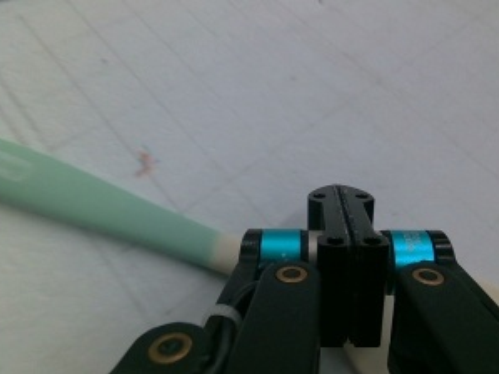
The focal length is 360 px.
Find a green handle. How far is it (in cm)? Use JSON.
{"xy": [74, 196], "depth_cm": 11.2}
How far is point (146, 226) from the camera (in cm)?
10.9
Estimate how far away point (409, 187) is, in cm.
13.1
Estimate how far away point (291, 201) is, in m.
0.123
